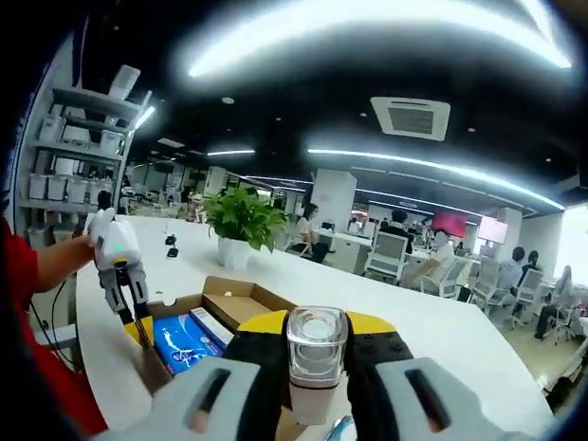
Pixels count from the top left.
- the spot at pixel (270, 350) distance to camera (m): 0.07
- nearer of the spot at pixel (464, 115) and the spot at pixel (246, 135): spot at pixel (464, 115)
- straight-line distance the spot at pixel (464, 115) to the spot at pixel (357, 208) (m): 3.15
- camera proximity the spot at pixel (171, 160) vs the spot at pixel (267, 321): spot at pixel (267, 321)
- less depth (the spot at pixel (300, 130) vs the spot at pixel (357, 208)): spot at pixel (300, 130)
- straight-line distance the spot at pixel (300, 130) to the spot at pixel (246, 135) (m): 1.36
